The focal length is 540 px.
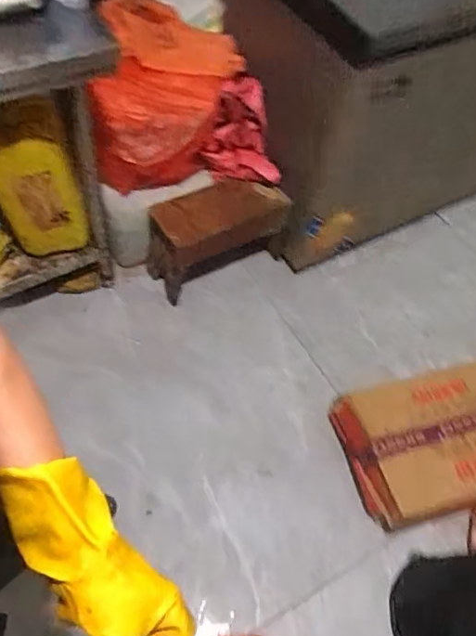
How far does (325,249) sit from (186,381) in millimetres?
785

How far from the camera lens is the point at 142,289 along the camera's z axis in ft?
6.380

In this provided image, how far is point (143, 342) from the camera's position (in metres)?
1.773

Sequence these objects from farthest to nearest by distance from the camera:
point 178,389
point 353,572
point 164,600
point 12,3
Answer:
point 178,389, point 353,572, point 12,3, point 164,600

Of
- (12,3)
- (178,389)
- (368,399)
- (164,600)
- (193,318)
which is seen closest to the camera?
(164,600)

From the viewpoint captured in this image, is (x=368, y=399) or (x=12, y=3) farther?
(x=368, y=399)

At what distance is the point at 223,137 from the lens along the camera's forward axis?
6.046 feet

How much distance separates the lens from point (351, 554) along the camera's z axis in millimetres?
1384

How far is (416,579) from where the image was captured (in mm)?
1306

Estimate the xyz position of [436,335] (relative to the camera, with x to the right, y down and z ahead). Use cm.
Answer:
(65.9, 6.2, 177.1)

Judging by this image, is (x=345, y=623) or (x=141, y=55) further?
(x=141, y=55)

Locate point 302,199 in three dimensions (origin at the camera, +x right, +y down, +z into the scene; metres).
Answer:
(0.242, -0.434, 2.028)

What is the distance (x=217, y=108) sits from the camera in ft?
5.847

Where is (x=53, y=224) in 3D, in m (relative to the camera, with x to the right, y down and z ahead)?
(-0.553, -0.277, 1.654)

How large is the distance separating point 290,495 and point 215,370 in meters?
0.460

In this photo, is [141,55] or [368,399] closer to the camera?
[368,399]

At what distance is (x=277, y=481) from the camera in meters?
1.528

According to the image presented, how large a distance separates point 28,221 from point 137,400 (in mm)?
612

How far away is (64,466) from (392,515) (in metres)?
1.174

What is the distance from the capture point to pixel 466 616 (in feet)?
3.995

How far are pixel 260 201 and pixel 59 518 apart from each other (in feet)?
5.284

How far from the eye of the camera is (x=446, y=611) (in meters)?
1.242

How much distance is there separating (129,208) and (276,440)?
0.894 metres
